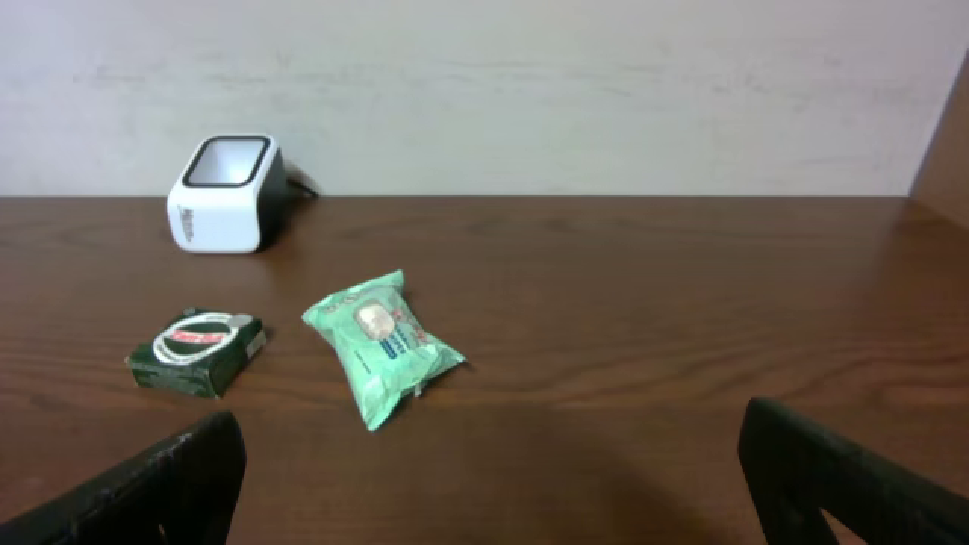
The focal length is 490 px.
the dark green box grip opening (meters):
0.070
depth of the mint-green packet (meters):
0.314
the dark green box depth estimate (meters):
0.316
